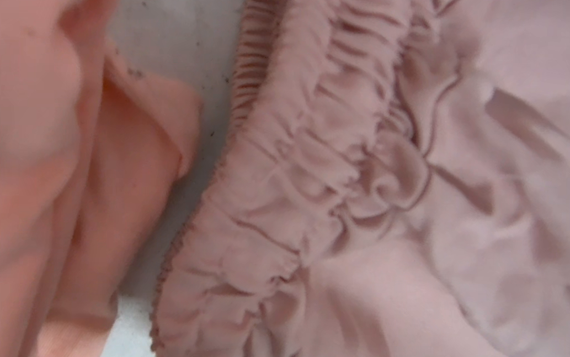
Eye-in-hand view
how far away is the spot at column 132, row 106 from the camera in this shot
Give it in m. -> It's 0.078m away.
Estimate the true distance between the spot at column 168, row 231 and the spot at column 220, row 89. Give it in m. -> roughly 0.043m
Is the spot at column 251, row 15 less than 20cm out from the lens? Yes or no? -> yes
